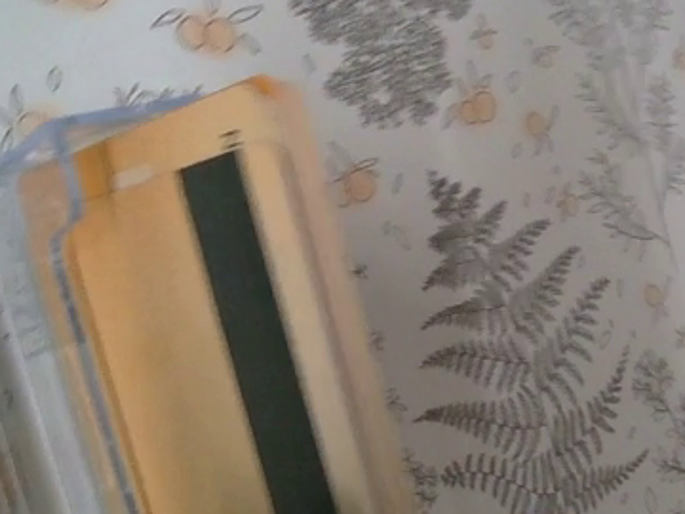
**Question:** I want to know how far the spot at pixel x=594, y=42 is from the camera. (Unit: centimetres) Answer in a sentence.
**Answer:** The z-distance from the camera to the spot at pixel x=594, y=42 is 29.4 centimetres.

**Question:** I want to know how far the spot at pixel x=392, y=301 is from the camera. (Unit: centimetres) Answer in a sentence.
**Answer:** The z-distance from the camera to the spot at pixel x=392, y=301 is 24.3 centimetres.

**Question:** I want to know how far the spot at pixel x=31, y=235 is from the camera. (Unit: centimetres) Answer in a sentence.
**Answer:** The z-distance from the camera to the spot at pixel x=31, y=235 is 12.9 centimetres.

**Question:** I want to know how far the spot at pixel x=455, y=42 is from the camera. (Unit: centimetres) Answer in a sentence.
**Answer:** The z-distance from the camera to the spot at pixel x=455, y=42 is 26.2 centimetres.

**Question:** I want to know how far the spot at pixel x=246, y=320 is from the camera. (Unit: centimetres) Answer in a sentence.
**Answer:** The z-distance from the camera to the spot at pixel x=246, y=320 is 10.6 centimetres.

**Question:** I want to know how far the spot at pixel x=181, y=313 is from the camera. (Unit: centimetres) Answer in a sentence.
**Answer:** The z-distance from the camera to the spot at pixel x=181, y=313 is 11.2 centimetres.

